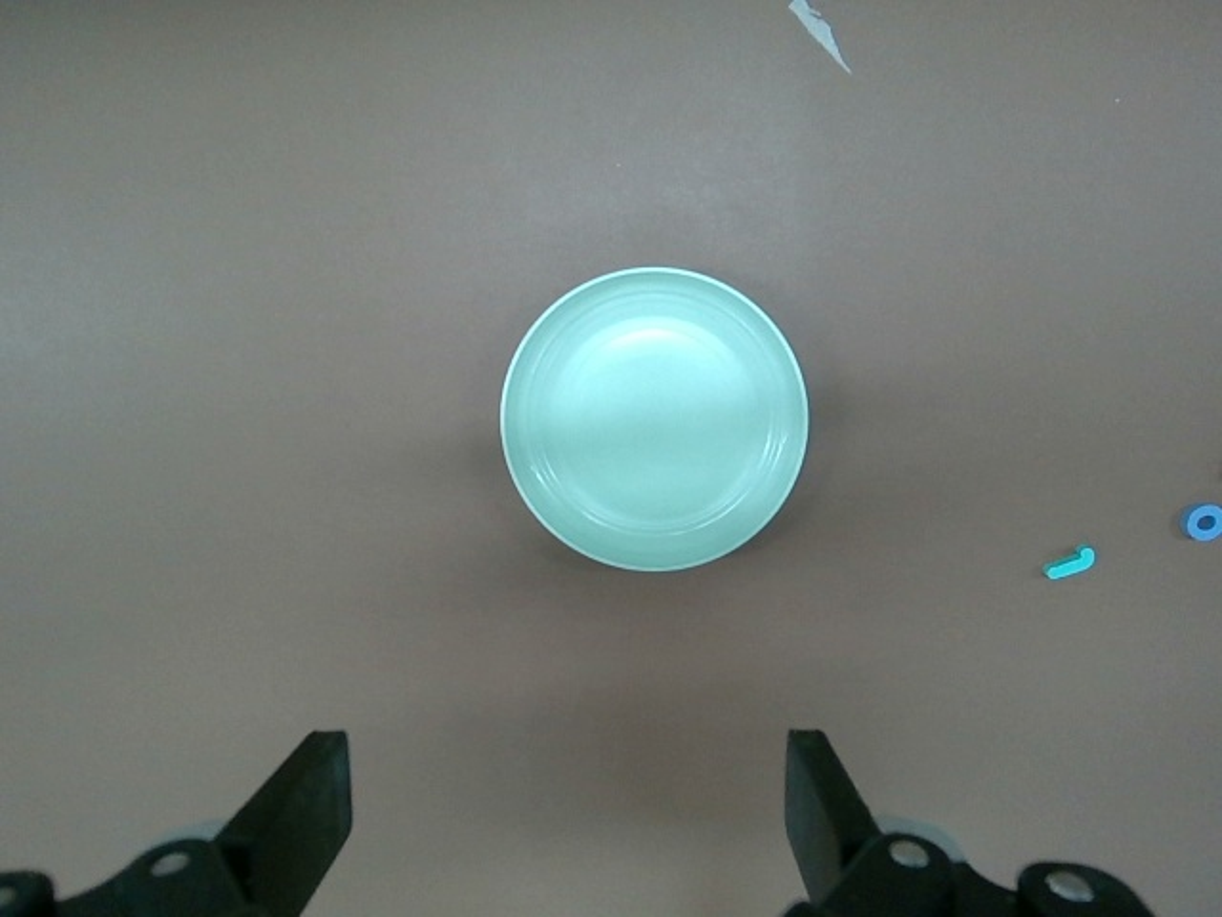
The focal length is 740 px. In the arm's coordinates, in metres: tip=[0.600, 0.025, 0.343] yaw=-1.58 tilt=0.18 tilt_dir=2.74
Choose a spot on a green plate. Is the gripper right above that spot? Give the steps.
Green plate: pixel (655, 396)
Where the gripper would land: (635, 432)
Gap right in the image ~ 0.014 m
Gap up in the image ~ 0.024 m
Image right, in the arm's axes = (cos(yaw), sin(yaw)) = (cos(-1.58), sin(-1.58)) = (-0.009, -1.000)
Image up, in the arm's axes = (-sin(yaw), cos(yaw)) = (1.000, -0.009)
Move = gap right * image right + gap up * image up = 0.014 * (-0.009, -1.000) + 0.024 * (1.000, -0.009) = (0.024, -0.014) m
Goal = tip + move = (0.600, 0.025) + (0.024, -0.014) = (0.624, 0.011) m
Distance to move = sqrt(0.024**2 + (-0.014)**2) = 0.028 m
Lined up (within 0.02 m)? 0.028 >= 0.02, so no
